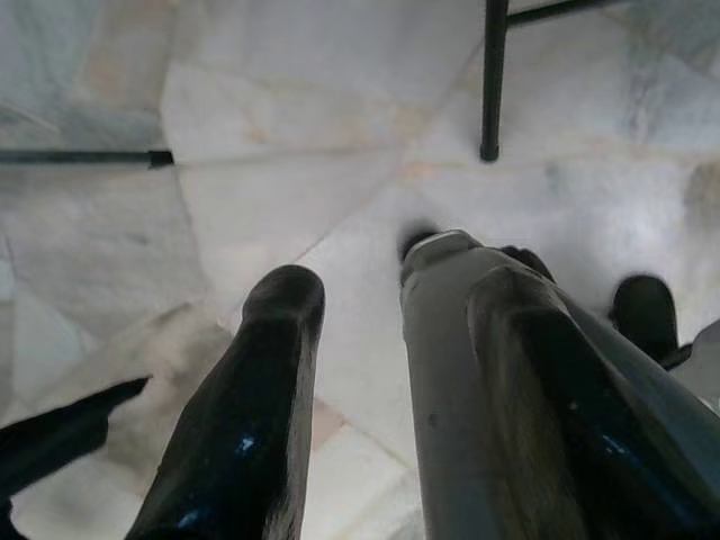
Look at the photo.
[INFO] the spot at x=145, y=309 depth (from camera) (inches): 26.2
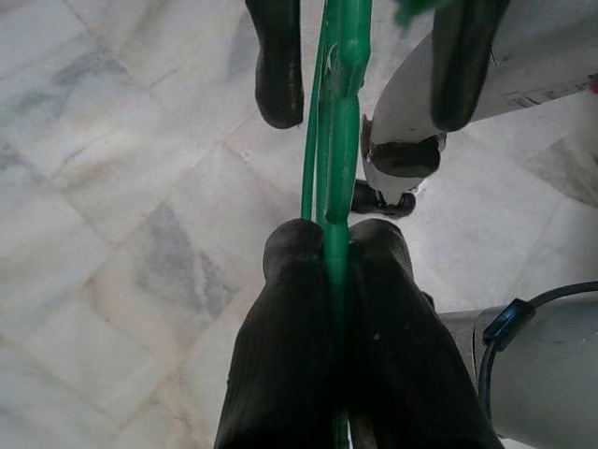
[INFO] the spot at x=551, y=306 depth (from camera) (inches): 9.5
